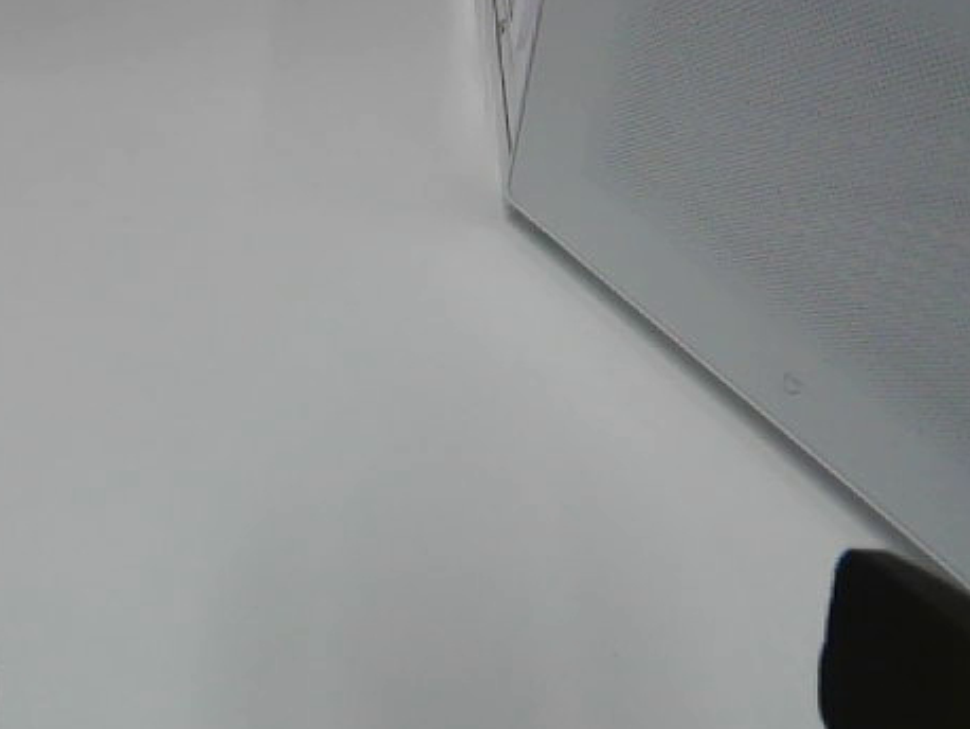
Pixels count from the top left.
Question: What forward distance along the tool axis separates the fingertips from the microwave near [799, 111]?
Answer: Close to 24.8 cm.

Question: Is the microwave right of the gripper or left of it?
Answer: Hmm, right.

